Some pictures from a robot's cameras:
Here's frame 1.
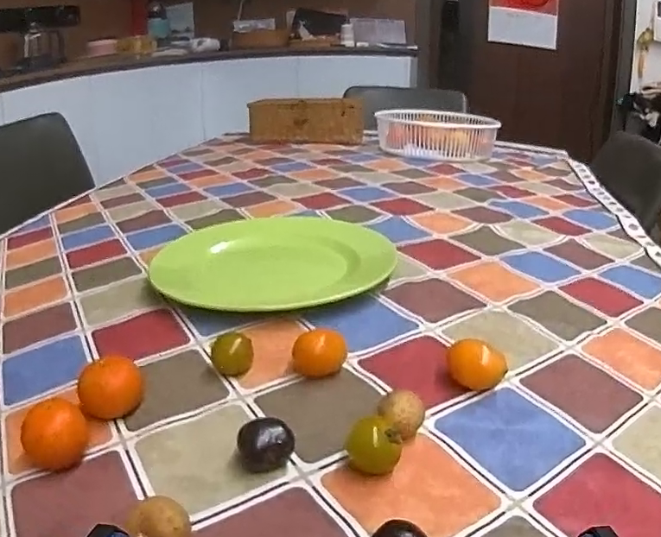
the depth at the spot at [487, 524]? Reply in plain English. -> Estimated at 215mm.
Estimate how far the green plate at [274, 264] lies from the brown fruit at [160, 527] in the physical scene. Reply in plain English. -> Roughly 321mm in a straight line.
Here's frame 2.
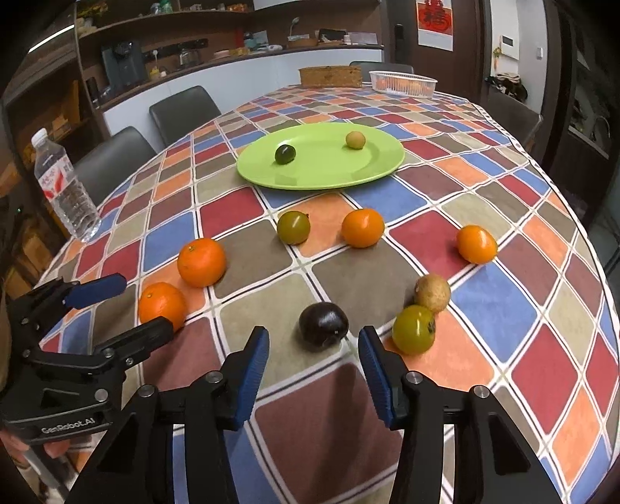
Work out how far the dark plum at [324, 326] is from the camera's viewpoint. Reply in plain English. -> Maybe 128mm.
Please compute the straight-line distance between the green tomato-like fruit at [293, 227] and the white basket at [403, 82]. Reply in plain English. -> ~779mm
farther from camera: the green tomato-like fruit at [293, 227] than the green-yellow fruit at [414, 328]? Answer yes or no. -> yes
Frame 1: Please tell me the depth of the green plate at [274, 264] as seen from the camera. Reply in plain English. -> Around 491mm.
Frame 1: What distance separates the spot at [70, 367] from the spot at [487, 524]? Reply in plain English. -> Roughly 293mm in a straight line.
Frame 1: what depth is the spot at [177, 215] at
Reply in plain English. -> 679mm or so.
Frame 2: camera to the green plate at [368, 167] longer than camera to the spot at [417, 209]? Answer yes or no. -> yes
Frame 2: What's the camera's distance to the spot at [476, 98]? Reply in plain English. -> I'd say 1436mm.
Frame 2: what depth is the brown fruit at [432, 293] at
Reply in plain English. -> Looks like 130mm.
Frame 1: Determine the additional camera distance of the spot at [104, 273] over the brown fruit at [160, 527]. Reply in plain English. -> 312mm farther.
